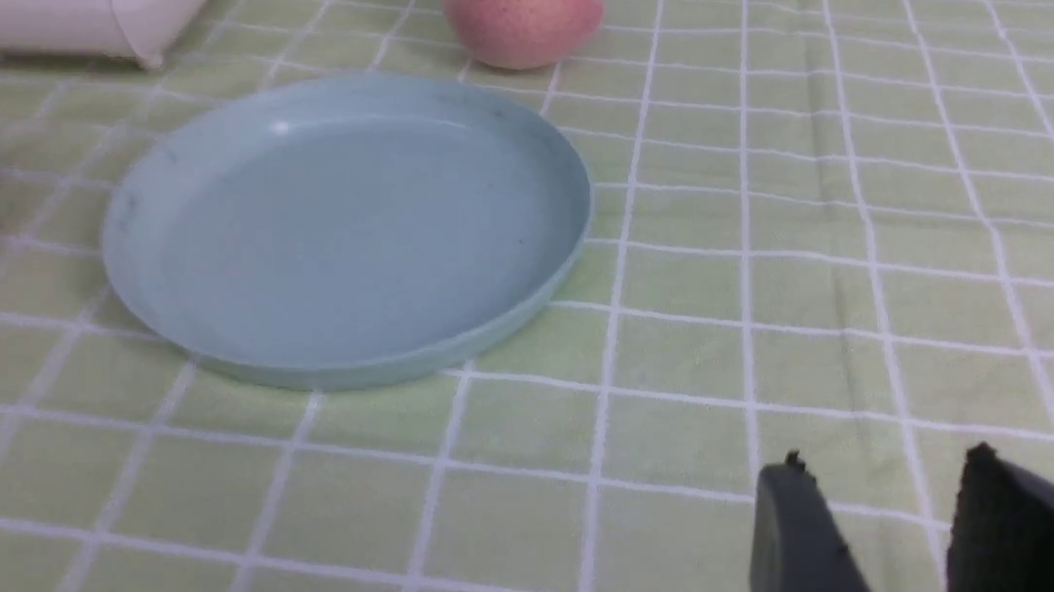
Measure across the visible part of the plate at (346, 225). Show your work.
True size: about 18.0 cm
Edges: (104, 259), (591, 205)
Size in pixels = sqrt((591 - 104)^2 + (259 - 205)^2) = 490 px
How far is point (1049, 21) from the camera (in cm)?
49.7
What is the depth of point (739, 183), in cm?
38.1
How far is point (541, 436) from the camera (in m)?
0.28
